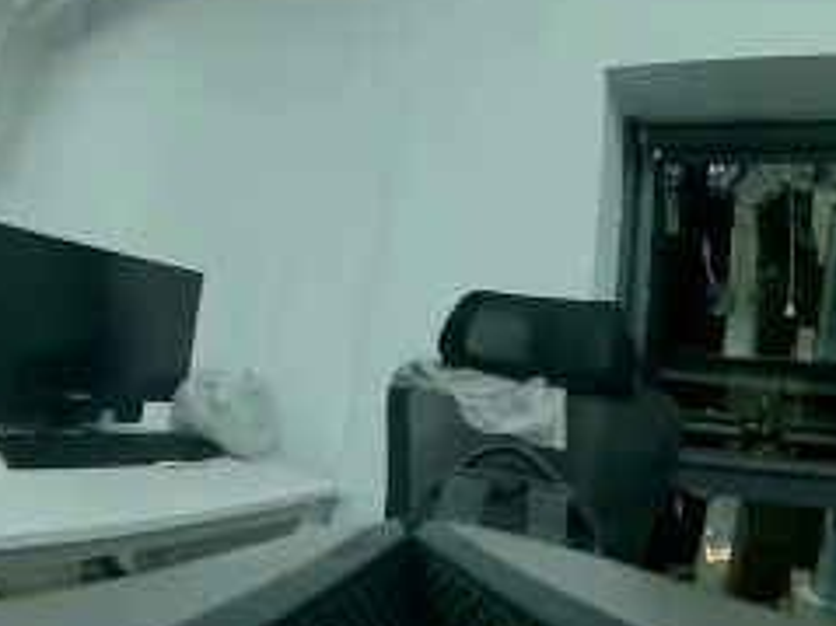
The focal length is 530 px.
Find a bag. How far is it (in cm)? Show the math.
Pixel: (229, 410)
Opposite edges: (173, 416), (278, 416)
Span in the image = 278 - 173 = 105 px
Physical span ≈ 30.3 cm
Distance from the camera = focal length · physical span / span in the image = 530 · 30.3 / 105 = 152.9 cm
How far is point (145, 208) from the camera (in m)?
2.26
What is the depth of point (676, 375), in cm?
157.2
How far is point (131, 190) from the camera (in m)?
2.36
